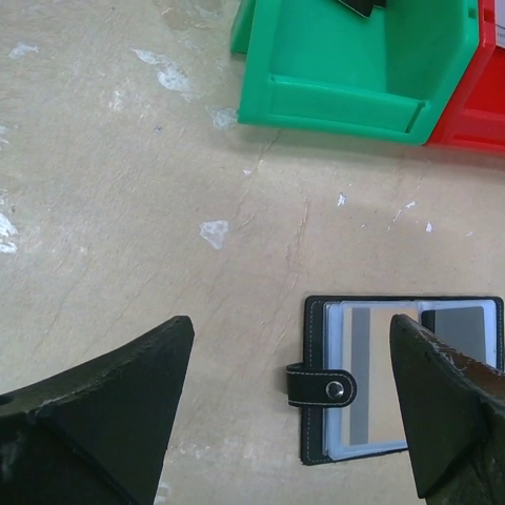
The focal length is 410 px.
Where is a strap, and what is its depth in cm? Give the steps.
Position in the image: (312, 388)
Opposite edges: (287, 384), (355, 386)
Apparent span = √((355 - 287)² + (386 - 384)²) = 68 px
Physical span ≈ 3.9 cm
Depth = focal length × physical span / apparent span = 410 × 3.9 / 68 = 23.5 cm
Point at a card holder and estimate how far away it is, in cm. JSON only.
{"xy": [343, 426], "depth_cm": 25.1}
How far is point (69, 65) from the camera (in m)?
0.216
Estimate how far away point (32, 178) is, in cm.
20.6
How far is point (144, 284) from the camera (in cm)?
22.3
